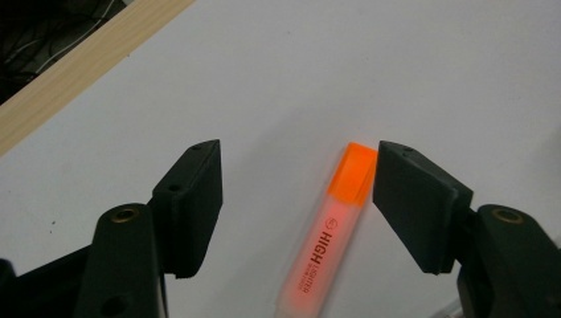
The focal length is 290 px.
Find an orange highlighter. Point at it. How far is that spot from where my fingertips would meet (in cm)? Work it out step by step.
Where the fingertips would meet: at (305, 178), depth ≈ 11.4 cm
Orange highlighter: at (327, 232), depth ≈ 17.5 cm
Ahead = object depth - fingertip depth = 17.5 - 11.4 = 6.1 cm
Right of the fingertips ≈ 1.9 cm
Down from the fingertips ≈ 3.7 cm
Distance = √(ahead² + right² + down²) = √(6.1² + 1.9² + 3.7²) = 7.4 cm
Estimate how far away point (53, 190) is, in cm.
24.2
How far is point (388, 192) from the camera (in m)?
0.101
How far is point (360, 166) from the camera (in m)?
0.187
